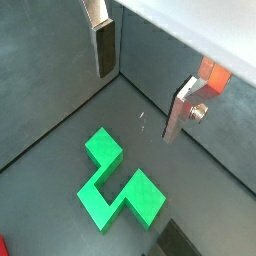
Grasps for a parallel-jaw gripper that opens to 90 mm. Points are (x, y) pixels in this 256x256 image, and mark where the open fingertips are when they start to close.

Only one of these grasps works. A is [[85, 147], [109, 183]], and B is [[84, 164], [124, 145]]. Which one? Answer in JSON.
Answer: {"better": "A", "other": "off_balance"}

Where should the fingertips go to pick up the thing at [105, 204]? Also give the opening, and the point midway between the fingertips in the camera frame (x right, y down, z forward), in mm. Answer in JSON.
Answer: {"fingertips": [[85, 223], [107, 195]], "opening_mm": 50, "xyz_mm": [-48, 104, 271]}

